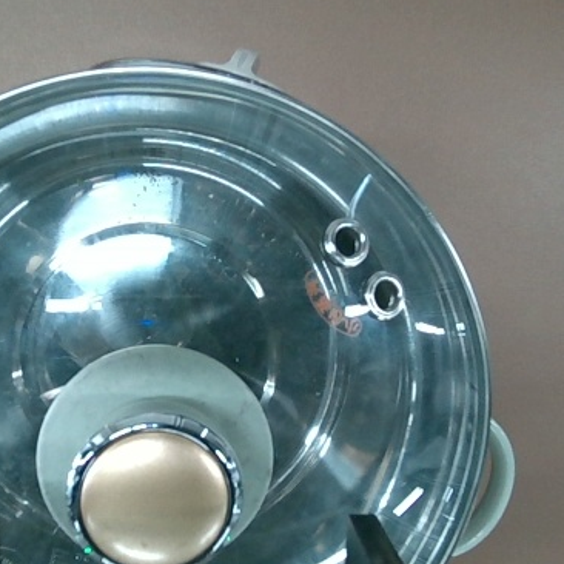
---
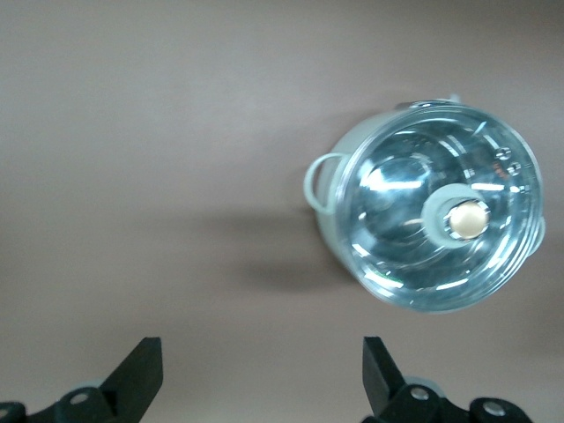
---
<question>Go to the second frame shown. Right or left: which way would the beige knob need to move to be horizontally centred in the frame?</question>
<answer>left</answer>
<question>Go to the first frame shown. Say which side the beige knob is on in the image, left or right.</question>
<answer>left</answer>
